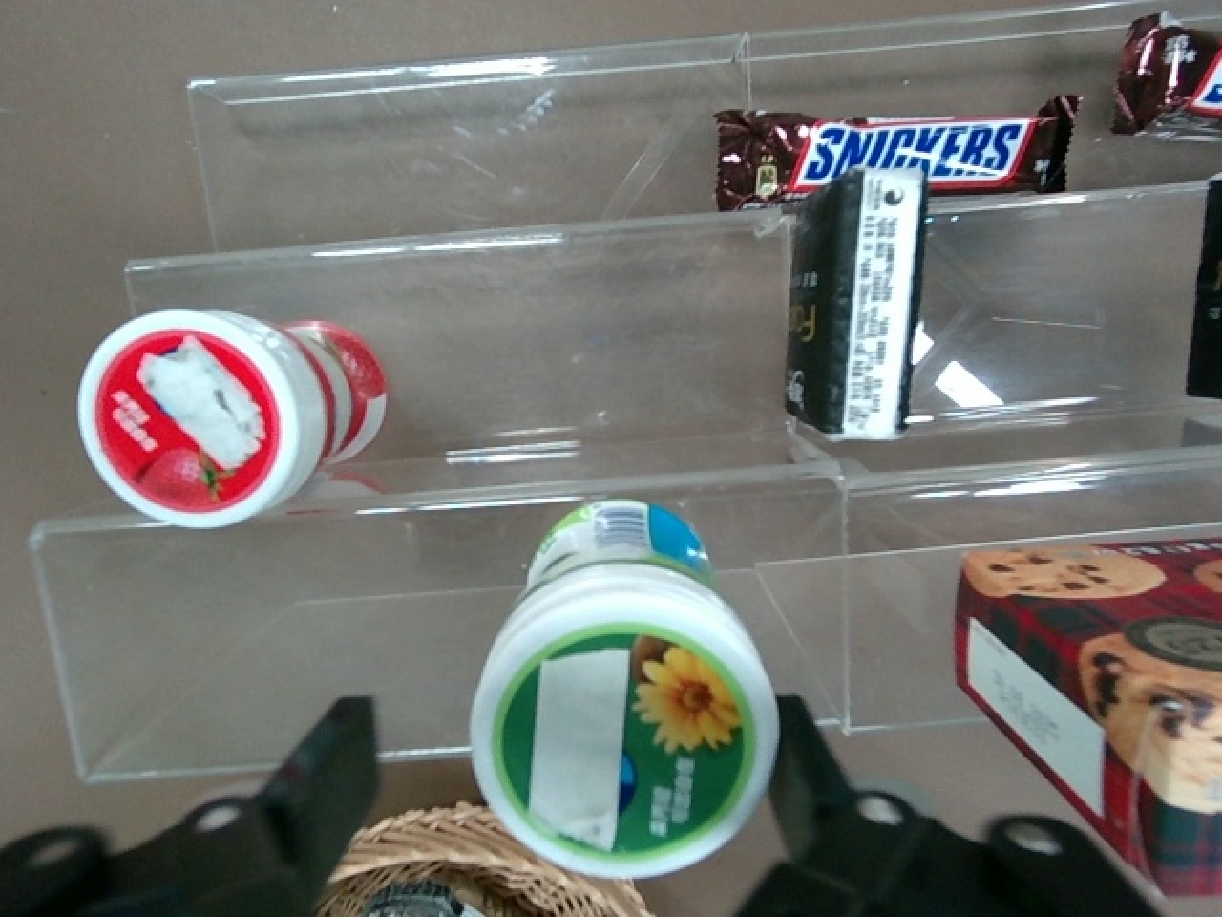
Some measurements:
Is the red-lidded bottle narrower than a width of 4cm? Answer: Nope
Which way, left or right, should the cookie box @ (1108, 698) be dragged across the image to reach the red-lidded bottle? Answer: Left
The dark small box @ (860, 302) is the target. Which way does the cookie box @ (1108, 698) have to move in the image to reach it, right or left? Answer: Left
